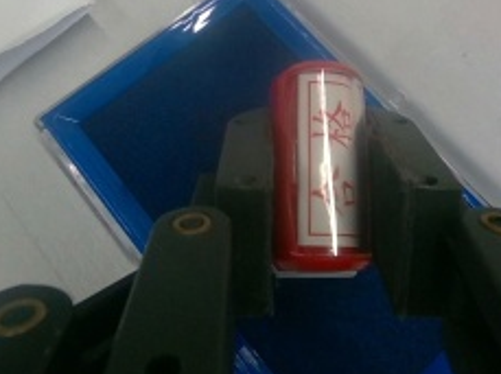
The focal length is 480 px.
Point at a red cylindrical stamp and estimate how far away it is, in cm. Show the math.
Pixel: (318, 99)
Edges: (318, 62), (321, 269)
Size in the image = sqrt((321 - 318)^2 + (269 - 62)^2) = 207 px
Actual size: about 4.1 cm
Depth = focal length * actual size / size in the image = 480 * 4.1 / 207 = 9.5 cm
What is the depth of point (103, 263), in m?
0.145
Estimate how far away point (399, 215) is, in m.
0.076
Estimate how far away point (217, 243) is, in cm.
6.6
